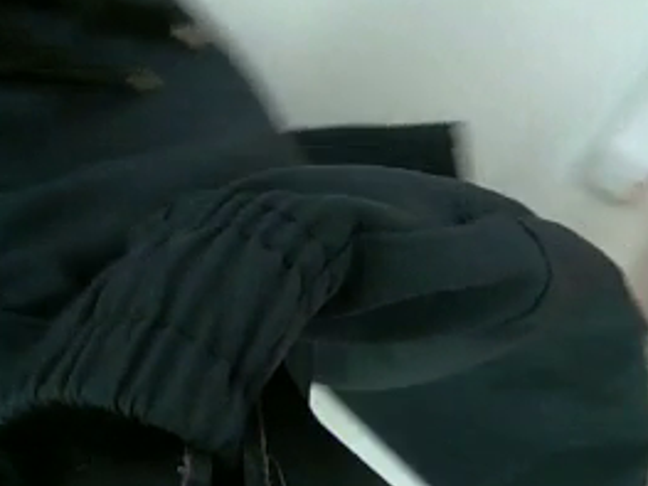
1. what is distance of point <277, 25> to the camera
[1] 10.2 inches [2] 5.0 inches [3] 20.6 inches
[3] 20.6 inches
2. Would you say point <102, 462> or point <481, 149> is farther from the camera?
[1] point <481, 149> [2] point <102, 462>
[1] point <481, 149>
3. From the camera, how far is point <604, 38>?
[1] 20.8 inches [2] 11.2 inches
[1] 20.8 inches
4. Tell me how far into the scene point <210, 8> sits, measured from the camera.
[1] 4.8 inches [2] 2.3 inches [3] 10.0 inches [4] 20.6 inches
[4] 20.6 inches
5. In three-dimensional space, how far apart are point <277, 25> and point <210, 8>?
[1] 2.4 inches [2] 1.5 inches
[2] 1.5 inches
